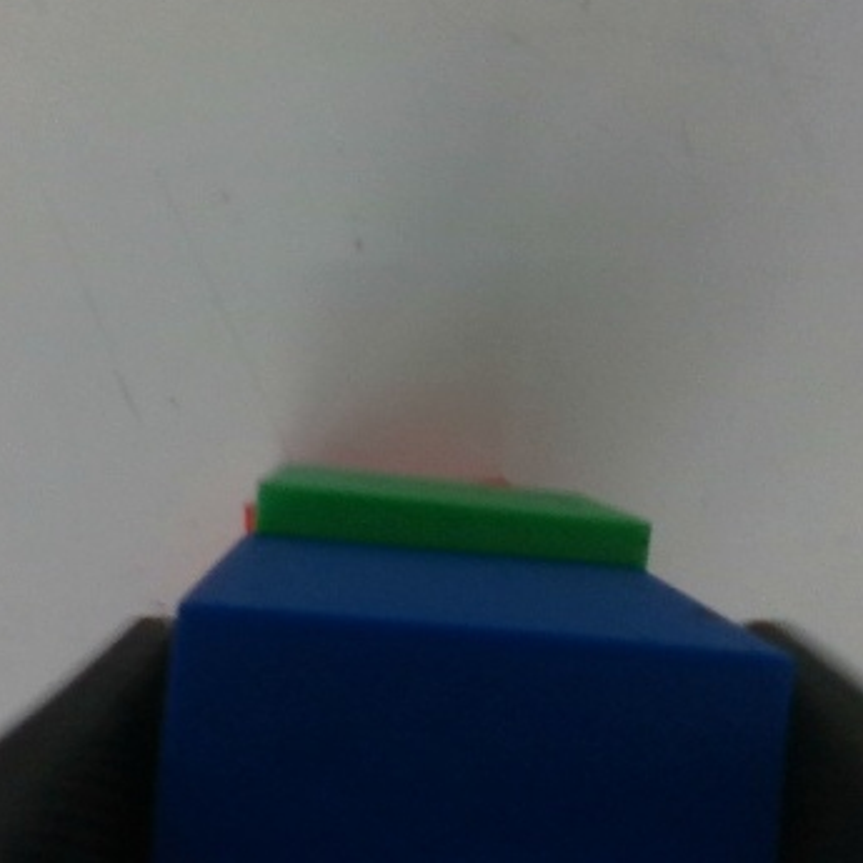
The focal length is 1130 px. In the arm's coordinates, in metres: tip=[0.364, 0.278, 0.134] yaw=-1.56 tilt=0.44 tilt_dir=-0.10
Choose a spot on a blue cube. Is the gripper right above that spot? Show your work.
Blue cube: pixel (444, 704)
Spot straight below the gripper: (435, 718)
Offset right in the image ≈ 0.001 m
Offset up in the image ≈ 0.002 m
Image right, in the arm's axes = (cos(yaw), sin(yaw)) = (cos(-1.56), sin(-1.56)) = (0.011, -1.000)
Image up, in the arm's axes = (-sin(yaw), cos(yaw)) = (1.000, 0.011)
Move = offset right · image right + offset up · image up = 0.001 · (0.011, -1.000) + 0.002 · (1.000, 0.011) = (0.002, -0.001) m
Target = tip + move = (0.364, 0.278) + (0.002, -0.001) = (0.366, 0.277) m
Length of the move = √(0.002² + (-0.001)²) = 0.002 m
Lined up (within 0.02 m)? 0.002 < 0.02, so yes
